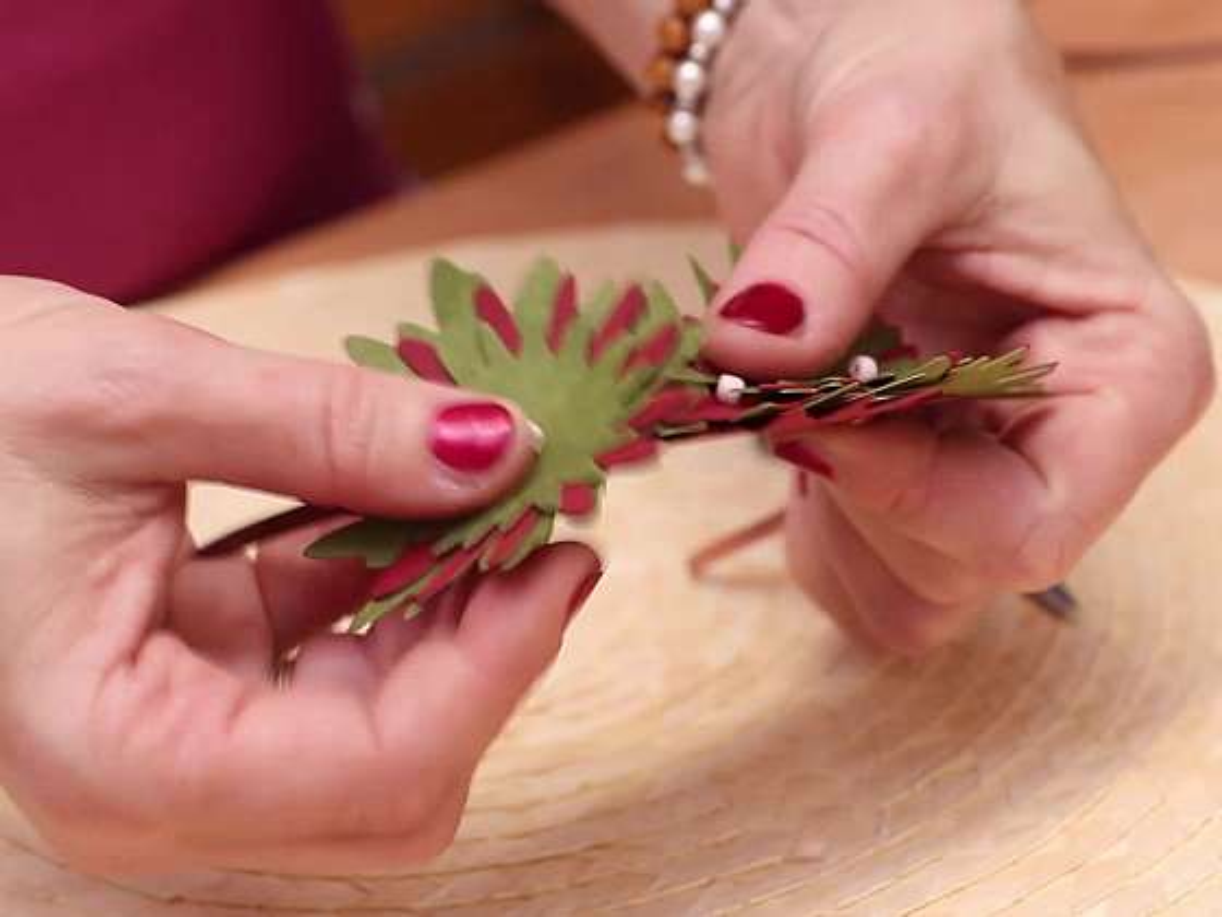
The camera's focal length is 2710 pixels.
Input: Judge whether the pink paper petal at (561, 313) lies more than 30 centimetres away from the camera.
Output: yes
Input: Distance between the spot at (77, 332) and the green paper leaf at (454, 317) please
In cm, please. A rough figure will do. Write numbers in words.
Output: six centimetres
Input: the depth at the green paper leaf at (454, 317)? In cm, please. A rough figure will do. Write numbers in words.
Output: forty-one centimetres
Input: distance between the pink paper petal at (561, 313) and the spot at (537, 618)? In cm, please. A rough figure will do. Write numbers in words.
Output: five centimetres
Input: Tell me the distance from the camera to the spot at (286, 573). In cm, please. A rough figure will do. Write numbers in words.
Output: forty-four centimetres
